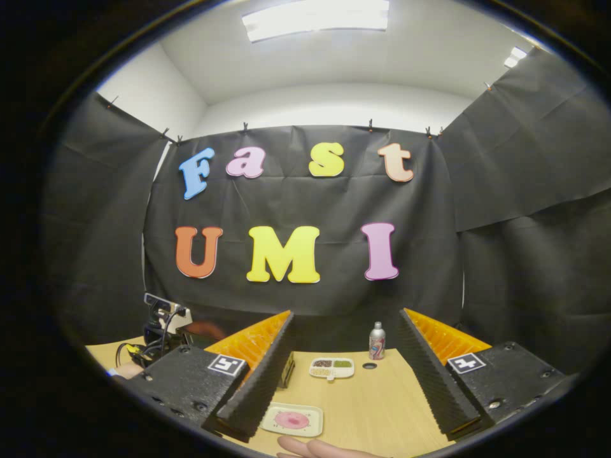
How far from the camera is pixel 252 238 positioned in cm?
94.3

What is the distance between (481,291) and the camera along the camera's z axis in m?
0.594

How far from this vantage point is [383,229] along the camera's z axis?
0.870m

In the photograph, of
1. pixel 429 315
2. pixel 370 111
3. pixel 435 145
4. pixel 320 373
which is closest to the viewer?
pixel 320 373

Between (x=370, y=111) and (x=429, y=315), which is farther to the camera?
(x=370, y=111)

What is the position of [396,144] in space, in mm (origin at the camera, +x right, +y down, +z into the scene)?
(485, -542, 962)

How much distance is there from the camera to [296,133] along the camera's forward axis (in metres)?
1.063

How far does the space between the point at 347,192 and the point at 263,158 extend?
50.5 centimetres

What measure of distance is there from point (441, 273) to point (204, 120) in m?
2.512

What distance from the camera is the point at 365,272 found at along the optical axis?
840 mm

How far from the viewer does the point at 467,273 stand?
0.708 metres

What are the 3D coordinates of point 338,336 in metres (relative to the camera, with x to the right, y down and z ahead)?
(0.128, 0.547, 0.785)

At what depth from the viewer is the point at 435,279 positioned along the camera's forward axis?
78.1 centimetres

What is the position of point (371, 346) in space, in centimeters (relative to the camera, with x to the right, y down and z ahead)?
(23.2, 52.3, 63.7)

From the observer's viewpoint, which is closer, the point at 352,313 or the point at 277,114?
the point at 352,313

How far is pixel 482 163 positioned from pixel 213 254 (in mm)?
1352

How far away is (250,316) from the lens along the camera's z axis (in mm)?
844

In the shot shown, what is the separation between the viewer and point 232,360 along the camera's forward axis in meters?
0.075

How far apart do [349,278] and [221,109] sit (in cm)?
220.8

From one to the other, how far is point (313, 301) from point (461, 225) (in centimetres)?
80.8

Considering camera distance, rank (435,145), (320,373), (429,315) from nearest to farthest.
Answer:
1. (320,373)
2. (429,315)
3. (435,145)

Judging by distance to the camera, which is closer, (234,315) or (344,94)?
(234,315)

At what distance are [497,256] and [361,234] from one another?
2.032 ft
